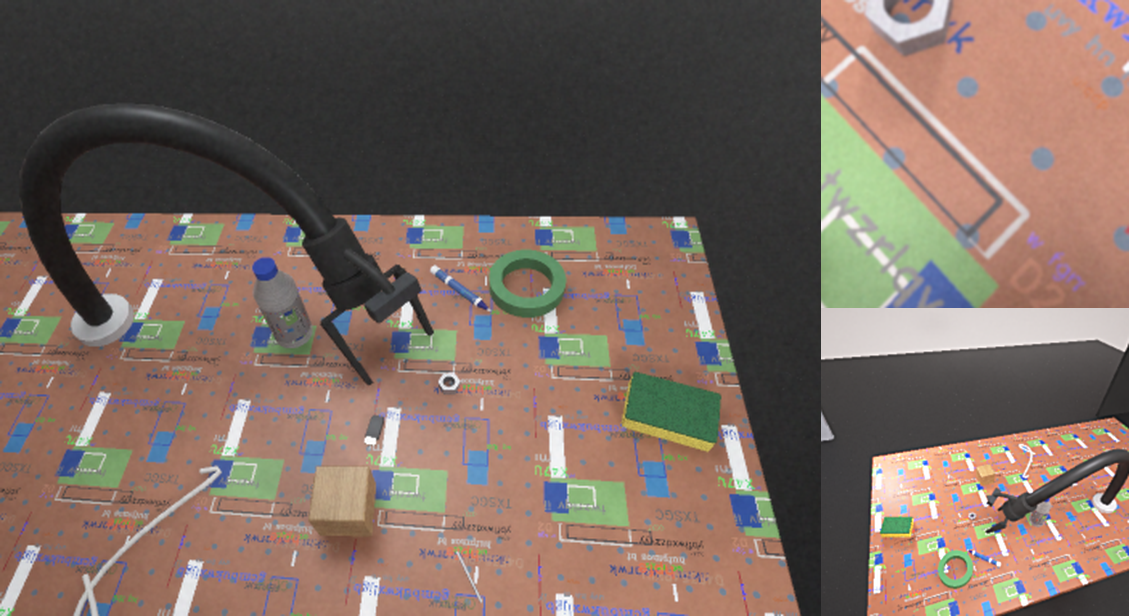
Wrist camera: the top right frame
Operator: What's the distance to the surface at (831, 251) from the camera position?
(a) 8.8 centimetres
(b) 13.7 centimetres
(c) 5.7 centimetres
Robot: (b)
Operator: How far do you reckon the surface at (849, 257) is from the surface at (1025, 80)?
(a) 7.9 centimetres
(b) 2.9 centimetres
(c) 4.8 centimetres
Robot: (a)
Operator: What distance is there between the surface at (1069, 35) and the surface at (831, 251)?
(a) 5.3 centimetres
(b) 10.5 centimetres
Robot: (b)
